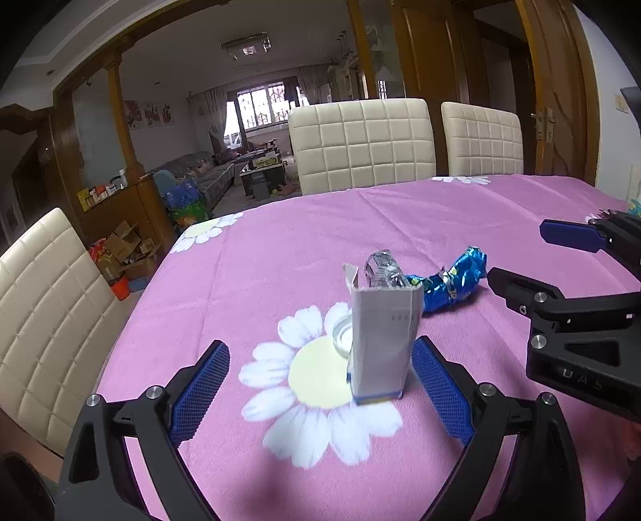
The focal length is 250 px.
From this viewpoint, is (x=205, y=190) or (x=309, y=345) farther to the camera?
(x=205, y=190)

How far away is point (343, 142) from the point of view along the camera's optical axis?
57.6cm

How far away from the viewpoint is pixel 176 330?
22.5cm

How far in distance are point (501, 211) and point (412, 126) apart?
381mm

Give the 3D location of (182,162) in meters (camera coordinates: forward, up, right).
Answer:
(3.517, 1.954, -2.431)

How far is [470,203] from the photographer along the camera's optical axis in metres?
0.365

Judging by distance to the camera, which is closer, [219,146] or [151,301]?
[151,301]

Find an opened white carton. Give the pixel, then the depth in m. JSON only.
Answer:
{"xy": [382, 340], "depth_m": 0.117}

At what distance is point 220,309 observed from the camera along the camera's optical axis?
243 millimetres

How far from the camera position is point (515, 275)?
0.107m

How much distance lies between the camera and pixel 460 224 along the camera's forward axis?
1.025 feet

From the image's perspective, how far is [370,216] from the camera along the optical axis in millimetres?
366

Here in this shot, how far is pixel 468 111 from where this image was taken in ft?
1.814

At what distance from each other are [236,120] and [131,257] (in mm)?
4300

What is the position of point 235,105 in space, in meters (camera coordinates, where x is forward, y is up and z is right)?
(4.275, 3.703, -1.879)

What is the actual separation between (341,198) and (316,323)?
0.998 ft

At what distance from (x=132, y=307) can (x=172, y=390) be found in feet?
7.162
